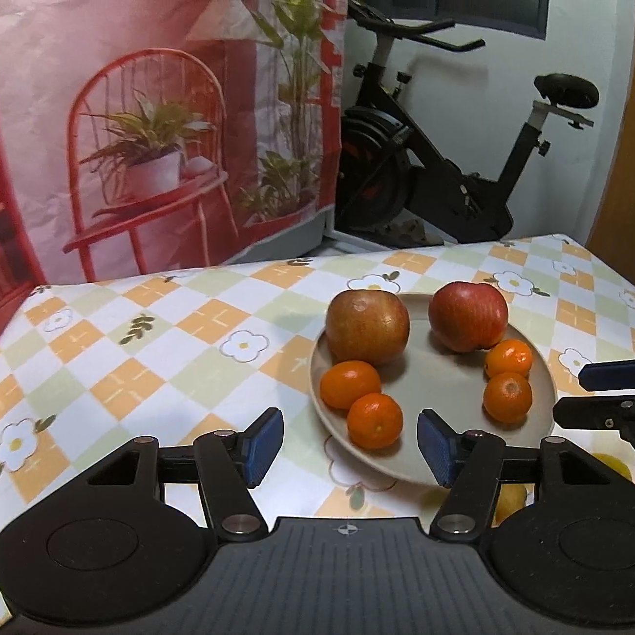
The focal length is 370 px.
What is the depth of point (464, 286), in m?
0.288
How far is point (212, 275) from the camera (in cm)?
40.7
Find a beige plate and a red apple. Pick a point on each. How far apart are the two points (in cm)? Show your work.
Beige plate: pixel (441, 380), depth ≈ 28.9 cm
Red apple: pixel (468, 314), depth ≈ 28.0 cm
Difference in the image plane ≈ 5.7 cm
Depth difference = 28.9 − 28.0 = 0.9 cm
Straight-line distance = √(difference in the image plane² + depth difference²) = √(5.7² + 0.9²) = 5.8 cm
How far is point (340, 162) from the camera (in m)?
1.293
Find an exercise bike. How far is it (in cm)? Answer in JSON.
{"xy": [378, 183], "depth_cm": 127.5}
